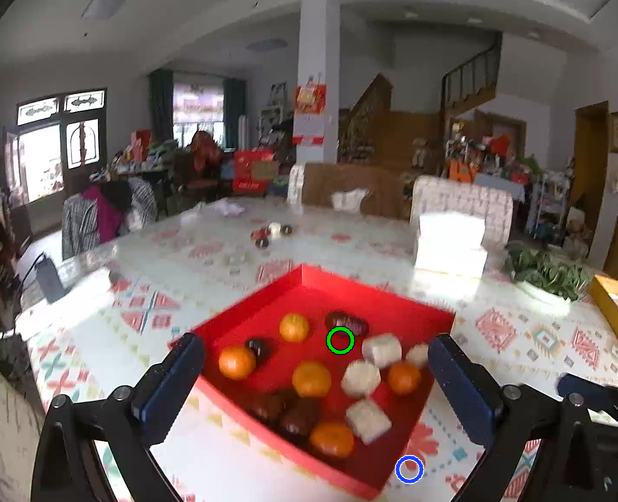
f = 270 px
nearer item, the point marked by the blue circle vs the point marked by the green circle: the point marked by the blue circle
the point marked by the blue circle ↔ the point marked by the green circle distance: 0.17 m
